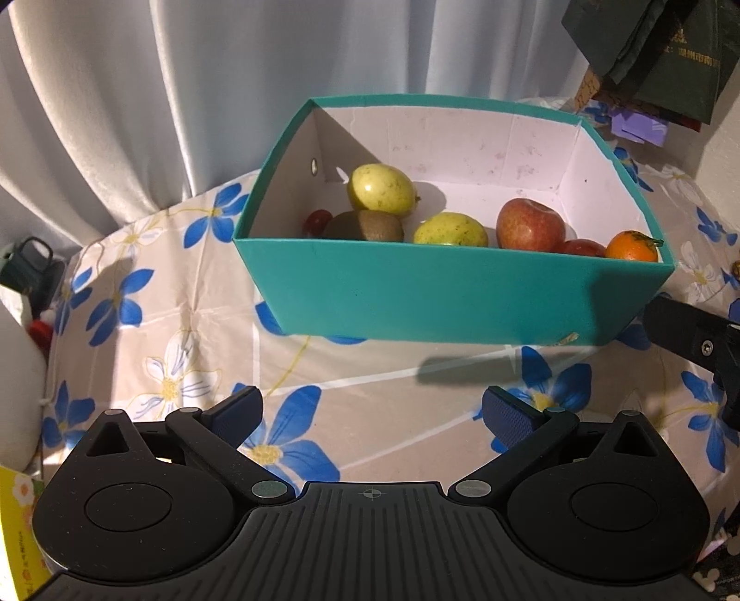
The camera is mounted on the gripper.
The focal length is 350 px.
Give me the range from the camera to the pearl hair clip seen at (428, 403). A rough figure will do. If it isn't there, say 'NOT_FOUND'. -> NOT_FOUND
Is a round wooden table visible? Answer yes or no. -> No
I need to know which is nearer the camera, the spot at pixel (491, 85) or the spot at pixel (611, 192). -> The spot at pixel (611, 192)
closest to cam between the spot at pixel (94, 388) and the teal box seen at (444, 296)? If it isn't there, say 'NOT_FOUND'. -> The teal box seen at (444, 296)
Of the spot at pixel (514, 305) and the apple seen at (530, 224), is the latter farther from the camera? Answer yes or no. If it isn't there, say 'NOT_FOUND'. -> Yes
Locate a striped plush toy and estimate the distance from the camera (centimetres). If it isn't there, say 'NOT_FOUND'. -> NOT_FOUND
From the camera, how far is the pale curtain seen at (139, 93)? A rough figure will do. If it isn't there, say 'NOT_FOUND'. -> 26 centimetres
